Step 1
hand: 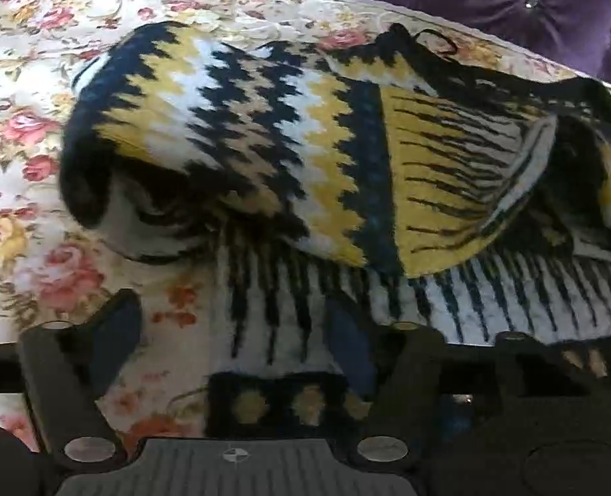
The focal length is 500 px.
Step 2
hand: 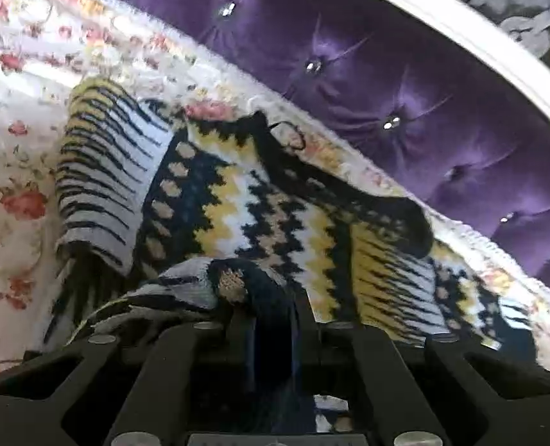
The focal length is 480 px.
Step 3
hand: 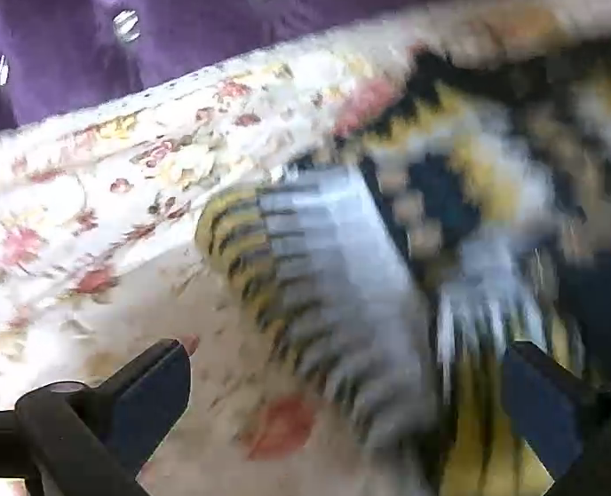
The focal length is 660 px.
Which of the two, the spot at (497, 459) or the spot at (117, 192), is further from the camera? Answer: The spot at (117, 192), I'd say.
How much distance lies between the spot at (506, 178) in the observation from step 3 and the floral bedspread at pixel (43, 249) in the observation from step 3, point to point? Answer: I'd say 8.4 inches.
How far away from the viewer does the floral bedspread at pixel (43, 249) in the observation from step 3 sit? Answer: Depth: 11.9 inches.
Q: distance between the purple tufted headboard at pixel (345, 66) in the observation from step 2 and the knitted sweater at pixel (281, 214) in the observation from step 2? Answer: Best guess: 7.5 inches.
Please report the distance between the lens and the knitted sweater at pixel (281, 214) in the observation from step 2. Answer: It's roughly 11.8 inches from the lens.
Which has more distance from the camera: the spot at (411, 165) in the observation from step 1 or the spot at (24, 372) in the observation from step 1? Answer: The spot at (411, 165) in the observation from step 1 is further away.
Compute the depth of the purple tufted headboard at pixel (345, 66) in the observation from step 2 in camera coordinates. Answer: I'd say 16.5 inches.
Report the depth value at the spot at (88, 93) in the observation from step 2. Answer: I'd say 9.8 inches.
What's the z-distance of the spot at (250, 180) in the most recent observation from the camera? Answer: 11.9 inches from the camera.
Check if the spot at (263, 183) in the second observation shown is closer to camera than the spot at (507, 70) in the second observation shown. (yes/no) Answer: yes
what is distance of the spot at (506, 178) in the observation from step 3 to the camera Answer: The depth is 9.3 inches.
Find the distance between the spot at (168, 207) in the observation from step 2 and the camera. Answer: Maybe 9.6 inches.
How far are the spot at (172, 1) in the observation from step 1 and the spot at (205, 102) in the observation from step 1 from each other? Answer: Close to 6.8 inches.
